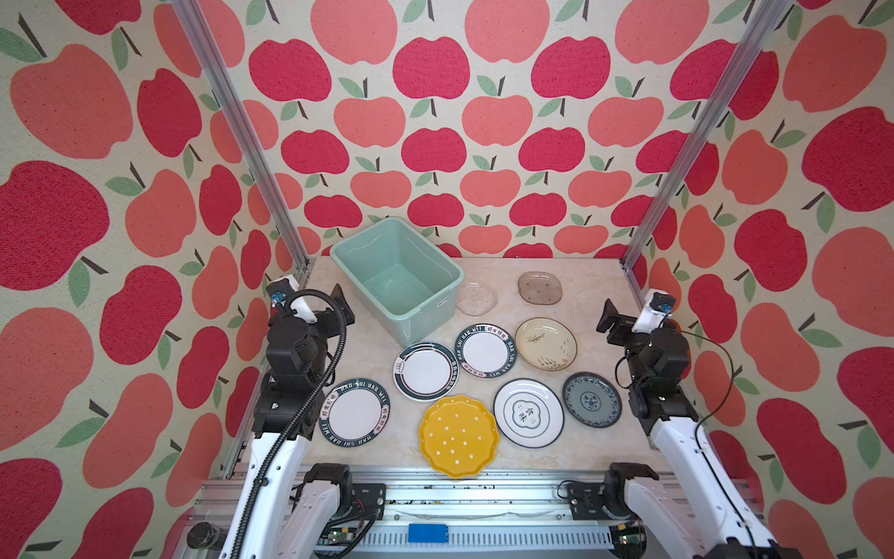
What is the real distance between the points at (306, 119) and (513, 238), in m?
0.737
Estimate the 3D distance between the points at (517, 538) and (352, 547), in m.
0.343
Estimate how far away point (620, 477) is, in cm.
66.4
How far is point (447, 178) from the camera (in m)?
1.038
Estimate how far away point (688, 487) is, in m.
0.487
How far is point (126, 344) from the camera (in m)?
0.588
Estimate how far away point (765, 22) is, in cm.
71.2
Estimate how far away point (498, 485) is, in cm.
78.9
